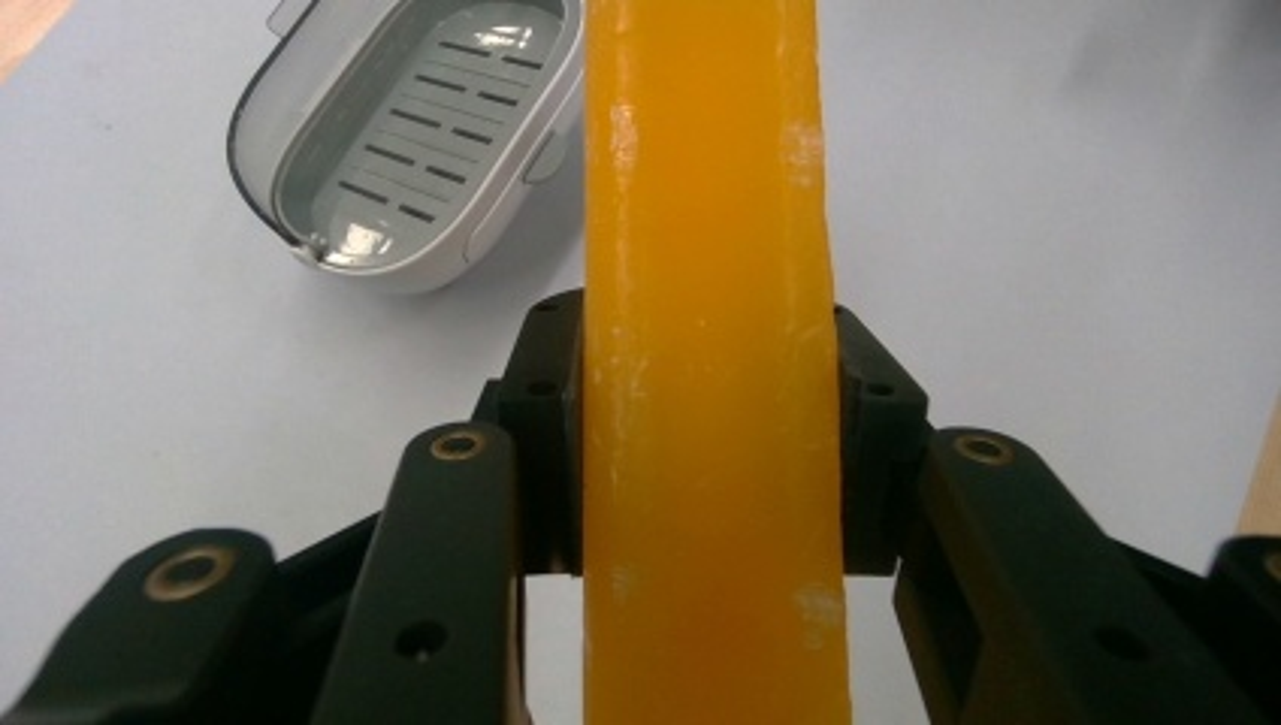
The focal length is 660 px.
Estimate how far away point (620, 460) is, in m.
0.081
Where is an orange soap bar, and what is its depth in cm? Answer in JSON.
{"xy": [708, 333], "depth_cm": 8.4}
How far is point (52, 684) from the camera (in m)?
0.048
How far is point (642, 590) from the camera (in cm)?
7.9
